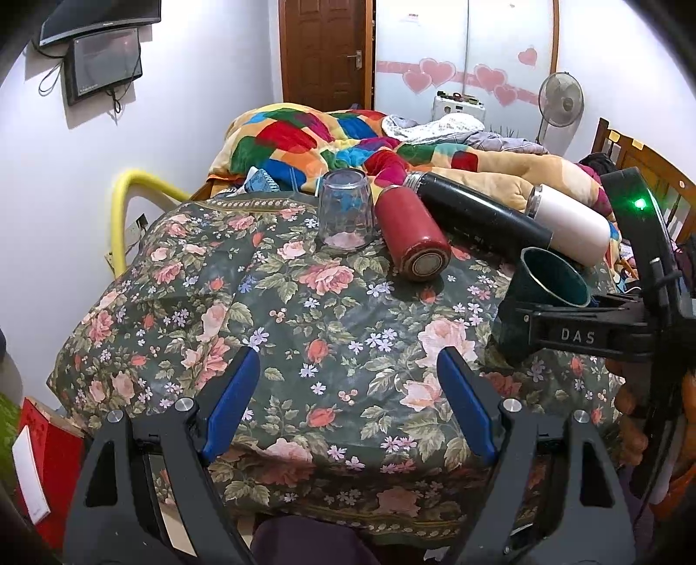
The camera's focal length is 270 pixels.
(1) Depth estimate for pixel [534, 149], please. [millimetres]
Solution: 641
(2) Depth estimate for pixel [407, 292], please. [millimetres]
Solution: 273
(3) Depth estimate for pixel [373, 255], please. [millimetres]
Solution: 318
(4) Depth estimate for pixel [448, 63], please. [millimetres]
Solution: 1427
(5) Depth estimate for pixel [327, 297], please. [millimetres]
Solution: 276
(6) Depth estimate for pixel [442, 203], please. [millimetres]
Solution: 314
